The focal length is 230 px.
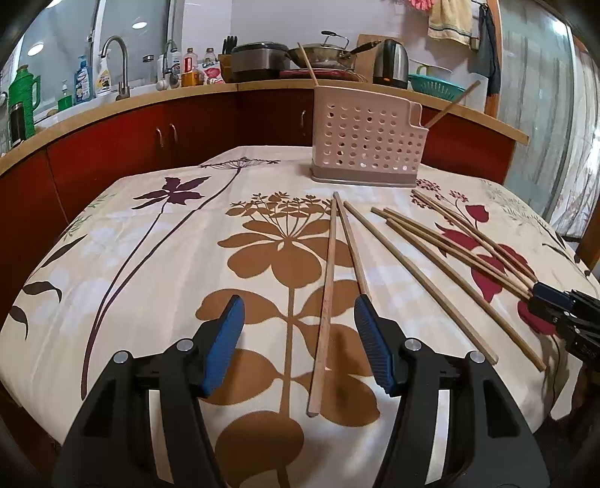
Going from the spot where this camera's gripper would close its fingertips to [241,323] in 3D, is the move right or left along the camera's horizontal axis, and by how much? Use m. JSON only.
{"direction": "left", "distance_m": 0.031}

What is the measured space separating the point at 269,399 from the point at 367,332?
6.7cm

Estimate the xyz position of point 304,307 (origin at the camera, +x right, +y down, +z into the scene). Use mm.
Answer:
(3, 47, 162)

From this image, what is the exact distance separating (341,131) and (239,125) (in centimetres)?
78.4

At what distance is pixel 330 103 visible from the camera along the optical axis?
0.27m

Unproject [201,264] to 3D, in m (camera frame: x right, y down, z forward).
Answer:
(-0.088, 0.019, 0.192)

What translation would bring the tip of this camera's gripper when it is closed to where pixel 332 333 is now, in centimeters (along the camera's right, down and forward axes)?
(2.1, 2.5, 1.4)

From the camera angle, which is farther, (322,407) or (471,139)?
(471,139)

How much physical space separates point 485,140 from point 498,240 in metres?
0.53

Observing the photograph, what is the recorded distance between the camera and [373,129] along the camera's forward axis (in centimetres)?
29.2

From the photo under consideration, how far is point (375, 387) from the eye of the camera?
0.11 m

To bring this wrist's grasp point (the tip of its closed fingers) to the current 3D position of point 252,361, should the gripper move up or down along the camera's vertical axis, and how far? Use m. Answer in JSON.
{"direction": "down", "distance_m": 0.038}

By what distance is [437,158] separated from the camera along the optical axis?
642mm

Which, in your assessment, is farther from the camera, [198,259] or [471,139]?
[471,139]

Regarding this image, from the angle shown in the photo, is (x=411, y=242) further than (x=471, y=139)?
No

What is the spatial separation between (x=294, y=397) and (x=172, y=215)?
24.7 centimetres

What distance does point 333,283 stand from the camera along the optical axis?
0.18 meters

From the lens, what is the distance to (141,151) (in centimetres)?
54.0

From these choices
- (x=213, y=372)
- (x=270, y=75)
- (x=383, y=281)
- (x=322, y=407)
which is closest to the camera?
(x=213, y=372)

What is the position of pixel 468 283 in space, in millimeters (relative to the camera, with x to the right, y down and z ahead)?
(164, 40, 180)

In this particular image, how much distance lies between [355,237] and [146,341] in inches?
8.31

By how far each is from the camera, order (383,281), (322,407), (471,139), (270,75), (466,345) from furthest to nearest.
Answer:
(270,75)
(471,139)
(383,281)
(466,345)
(322,407)

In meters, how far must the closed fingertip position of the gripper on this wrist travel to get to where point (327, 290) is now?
0.05

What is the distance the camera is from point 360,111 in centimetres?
27.5

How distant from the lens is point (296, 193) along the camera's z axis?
1.013 ft

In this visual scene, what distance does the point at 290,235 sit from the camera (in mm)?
230

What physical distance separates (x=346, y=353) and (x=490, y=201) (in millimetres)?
456
